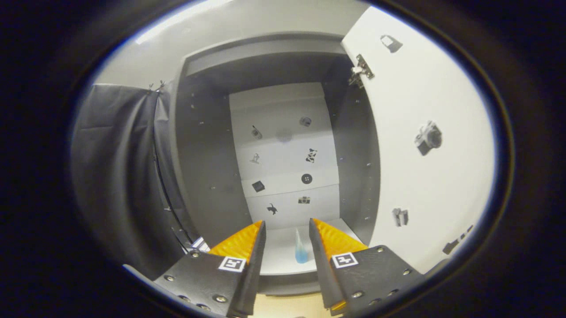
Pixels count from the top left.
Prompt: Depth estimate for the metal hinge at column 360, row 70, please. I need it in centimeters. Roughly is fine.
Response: 18 cm.

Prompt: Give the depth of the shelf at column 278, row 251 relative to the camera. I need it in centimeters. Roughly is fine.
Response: 34 cm.

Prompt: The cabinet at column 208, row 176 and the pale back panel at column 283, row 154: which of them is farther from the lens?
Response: The pale back panel.

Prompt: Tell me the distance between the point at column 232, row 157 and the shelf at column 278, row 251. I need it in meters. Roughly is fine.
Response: 0.37 m.

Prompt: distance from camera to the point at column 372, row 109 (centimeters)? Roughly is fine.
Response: 20 cm.

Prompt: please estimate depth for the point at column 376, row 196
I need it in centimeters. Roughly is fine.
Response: 26 cm.

